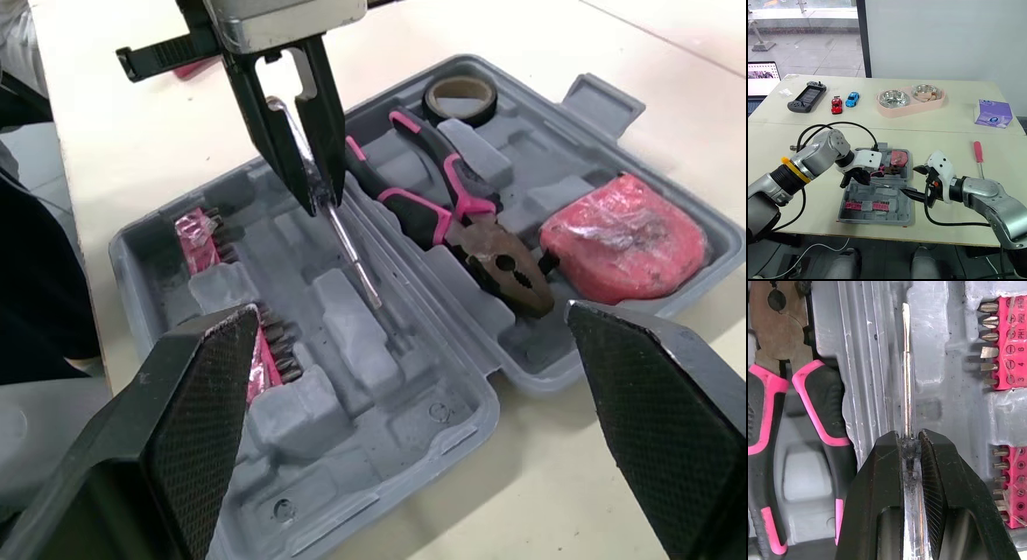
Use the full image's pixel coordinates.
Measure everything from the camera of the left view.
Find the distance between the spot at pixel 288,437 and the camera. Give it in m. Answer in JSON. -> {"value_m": 0.175}
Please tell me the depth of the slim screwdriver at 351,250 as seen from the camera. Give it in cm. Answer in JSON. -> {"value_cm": 21.0}
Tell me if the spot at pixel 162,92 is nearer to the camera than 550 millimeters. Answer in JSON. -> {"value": true}
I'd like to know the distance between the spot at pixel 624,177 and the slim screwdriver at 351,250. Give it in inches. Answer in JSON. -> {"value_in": 5.2}
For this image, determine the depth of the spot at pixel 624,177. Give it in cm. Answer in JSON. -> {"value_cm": 21.1}
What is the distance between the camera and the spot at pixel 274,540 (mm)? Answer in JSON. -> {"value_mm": 162}
